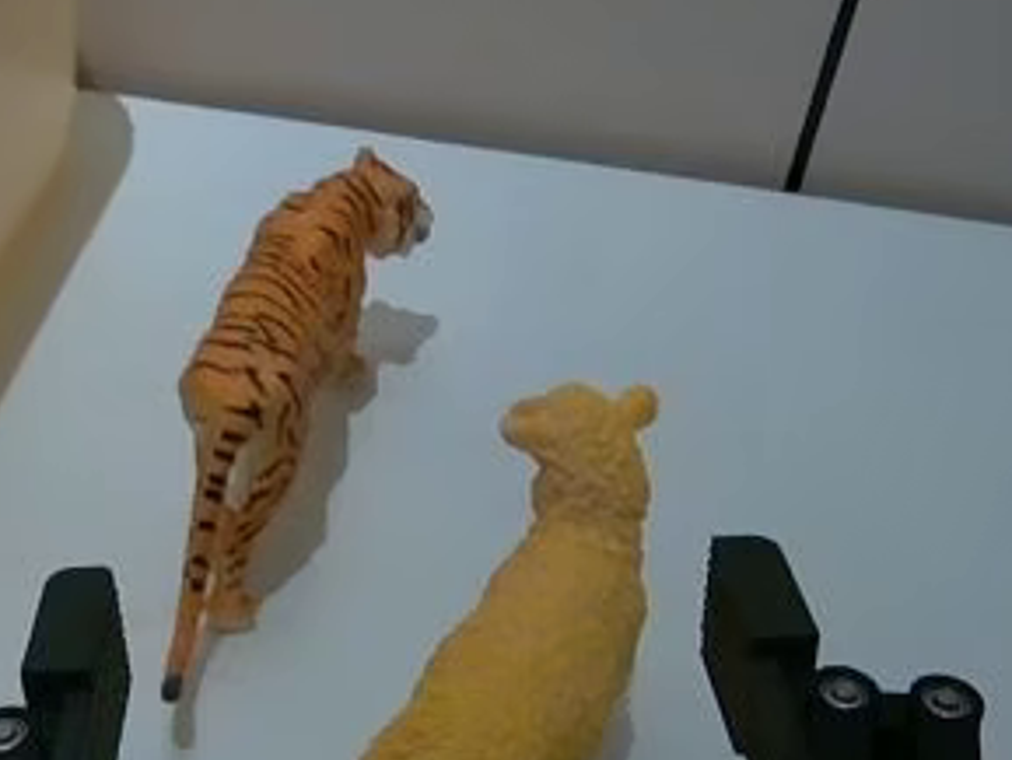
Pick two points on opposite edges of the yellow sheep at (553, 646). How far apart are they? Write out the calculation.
Real size: about 2.7 cm
Endpoints: (470, 611), (631, 679)
Size in the image = sqrt((631 - 470)^2 + (679 - 611)^2) = 175 px
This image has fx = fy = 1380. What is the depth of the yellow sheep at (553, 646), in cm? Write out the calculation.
Distance = focal length * real size / size in the image = 1380 * 2.7 / 175 = 21.3 cm
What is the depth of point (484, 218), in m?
0.37
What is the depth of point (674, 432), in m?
0.33
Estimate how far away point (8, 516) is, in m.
0.29
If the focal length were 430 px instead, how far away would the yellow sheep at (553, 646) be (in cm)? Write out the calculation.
Distance = focal length * real size / size in the image = 430 * 2.7 / 175 = 6.6 cm
